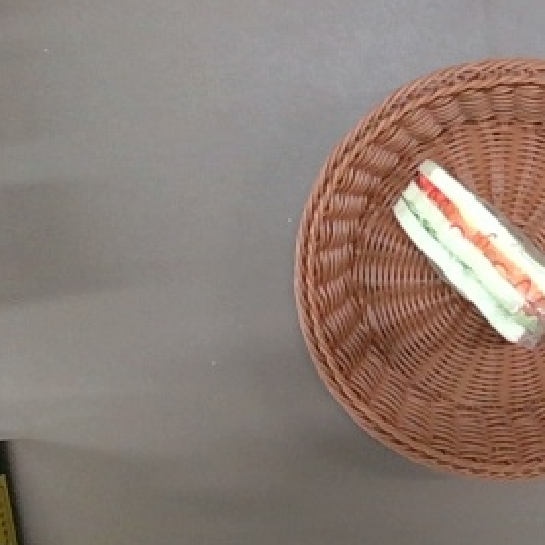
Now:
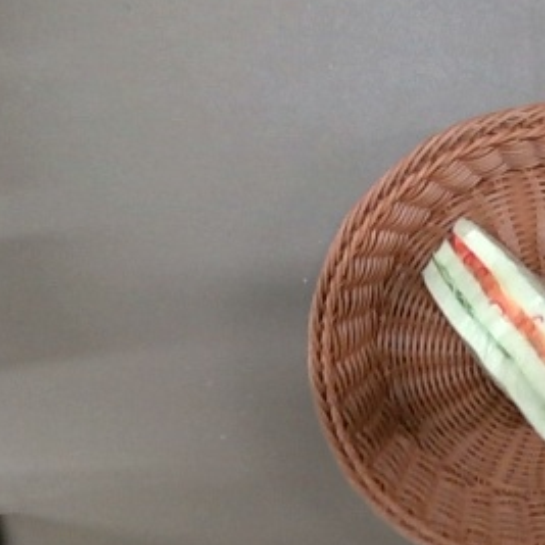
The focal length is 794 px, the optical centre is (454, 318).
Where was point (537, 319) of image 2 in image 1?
[491, 236]
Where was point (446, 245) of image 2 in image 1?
[412, 185]
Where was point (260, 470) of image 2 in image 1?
[248, 393]
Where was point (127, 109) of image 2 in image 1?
[134, 69]
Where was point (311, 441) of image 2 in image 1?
[294, 366]
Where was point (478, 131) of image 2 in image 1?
[440, 82]
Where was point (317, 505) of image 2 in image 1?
[299, 424]
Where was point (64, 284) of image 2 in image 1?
[73, 225]
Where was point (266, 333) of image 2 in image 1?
[254, 268]
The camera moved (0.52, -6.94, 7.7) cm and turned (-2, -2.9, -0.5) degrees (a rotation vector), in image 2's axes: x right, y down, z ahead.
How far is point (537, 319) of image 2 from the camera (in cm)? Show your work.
Match in image 1: (491, 236)
Lens distortion: small
Without the rotation = (491, 236) rotated by (2, 2.9, 0.5) degrees = (532, 208)
Shift in y = 208 - 319 = -111 px
Pixels from centre = 208 - 318 = -110 px
Depth = (focal length × move down - pixels from centre × move ahead) / shift = (794 × (-6.94) - (-110) × 7.7) / (-111) = (-5510.36 - (-847)) / (-111) = -4663.36 / (-111) = 42.0 cm
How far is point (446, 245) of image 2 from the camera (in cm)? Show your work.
Match in image 1: (412, 185)
Lens distortion: small
Without the rotation = (412, 185) rotated by (2, 2.9, 0.5) degrees = (453, 156)
Shift in y = 156 - 245 = -89 px
Pixels from centre = 156 - 318 = -162 px
Depth = (focal length × move down - pixels from centre × move ahead) / shift = (794 × (-6.94) - (-162) × 7.7) / (-89) = (-5510.36 - (-1247.4)) / (-89) = -4262.96 / (-89) = 47.9 cm
